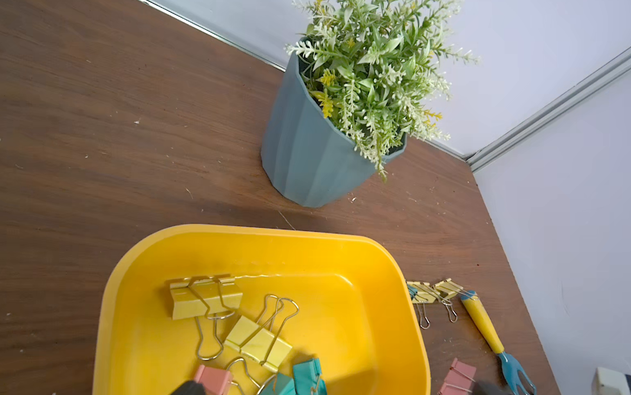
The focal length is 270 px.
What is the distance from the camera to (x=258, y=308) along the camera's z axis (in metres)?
0.252

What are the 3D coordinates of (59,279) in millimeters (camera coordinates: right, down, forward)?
(-176, 53, 198)

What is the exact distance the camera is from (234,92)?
0.370m

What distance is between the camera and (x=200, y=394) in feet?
0.281

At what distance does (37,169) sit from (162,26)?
0.706 ft

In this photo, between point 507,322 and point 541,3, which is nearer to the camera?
point 541,3

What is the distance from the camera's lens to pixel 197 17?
41.0cm

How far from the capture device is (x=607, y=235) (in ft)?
1.552

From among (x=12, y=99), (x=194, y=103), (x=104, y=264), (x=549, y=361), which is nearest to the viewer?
(x=104, y=264)

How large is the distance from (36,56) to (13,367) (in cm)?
23.7

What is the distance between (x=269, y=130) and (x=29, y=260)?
0.685ft

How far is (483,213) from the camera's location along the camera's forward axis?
61.9cm

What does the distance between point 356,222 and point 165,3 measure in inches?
14.24

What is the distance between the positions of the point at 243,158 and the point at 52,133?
15.4cm

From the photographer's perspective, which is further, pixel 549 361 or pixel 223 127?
pixel 549 361

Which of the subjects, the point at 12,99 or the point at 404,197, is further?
the point at 404,197

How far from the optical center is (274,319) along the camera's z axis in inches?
9.96

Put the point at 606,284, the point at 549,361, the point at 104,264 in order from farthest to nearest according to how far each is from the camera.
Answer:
the point at 549,361
the point at 606,284
the point at 104,264

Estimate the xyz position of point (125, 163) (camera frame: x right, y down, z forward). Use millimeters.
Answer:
(-166, -26, 260)

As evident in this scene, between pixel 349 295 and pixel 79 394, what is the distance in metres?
0.233

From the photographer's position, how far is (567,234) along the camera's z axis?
0.521 metres

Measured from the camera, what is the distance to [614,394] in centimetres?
21.8

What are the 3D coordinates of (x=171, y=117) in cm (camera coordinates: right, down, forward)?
(-14.7, -7.5, 30.7)
